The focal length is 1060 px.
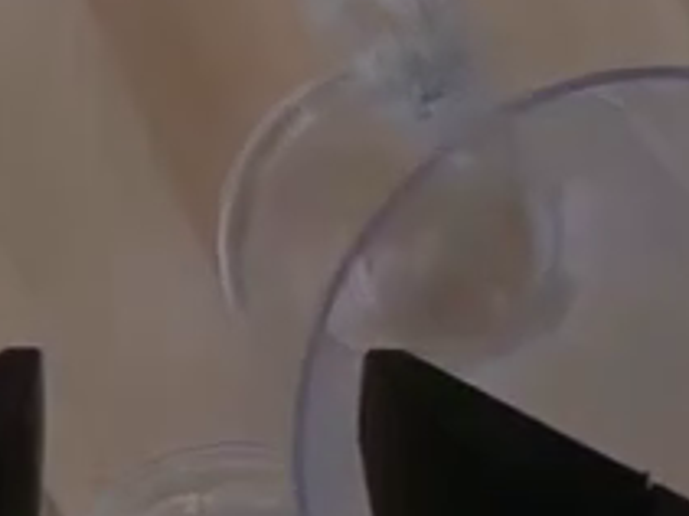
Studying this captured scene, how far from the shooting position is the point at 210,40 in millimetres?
178

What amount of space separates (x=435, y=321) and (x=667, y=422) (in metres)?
0.050

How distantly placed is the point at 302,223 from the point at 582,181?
5.0 centimetres

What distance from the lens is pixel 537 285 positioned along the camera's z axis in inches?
7.94

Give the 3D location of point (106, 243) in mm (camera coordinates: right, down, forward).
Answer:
(-42, -3, 182)

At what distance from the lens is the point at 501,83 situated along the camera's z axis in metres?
0.191

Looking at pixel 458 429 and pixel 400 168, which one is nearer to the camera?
pixel 458 429

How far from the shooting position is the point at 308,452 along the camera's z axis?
7.87 inches

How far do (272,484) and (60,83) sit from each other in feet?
0.275

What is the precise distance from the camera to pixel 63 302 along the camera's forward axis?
0.182 meters

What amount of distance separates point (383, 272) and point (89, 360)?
0.055 m

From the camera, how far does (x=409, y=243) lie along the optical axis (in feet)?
0.637

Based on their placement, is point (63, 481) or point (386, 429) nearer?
point (386, 429)

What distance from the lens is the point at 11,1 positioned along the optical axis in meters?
0.168

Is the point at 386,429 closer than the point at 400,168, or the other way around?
the point at 386,429

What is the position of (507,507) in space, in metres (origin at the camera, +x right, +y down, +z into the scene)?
(0.011, 0.017, 0.078)

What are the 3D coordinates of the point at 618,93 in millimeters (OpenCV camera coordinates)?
(46, -29, 197)

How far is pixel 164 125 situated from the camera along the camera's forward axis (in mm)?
179

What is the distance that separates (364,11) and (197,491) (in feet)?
0.300

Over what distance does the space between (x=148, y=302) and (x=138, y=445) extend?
27mm

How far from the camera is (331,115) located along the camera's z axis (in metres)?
0.186
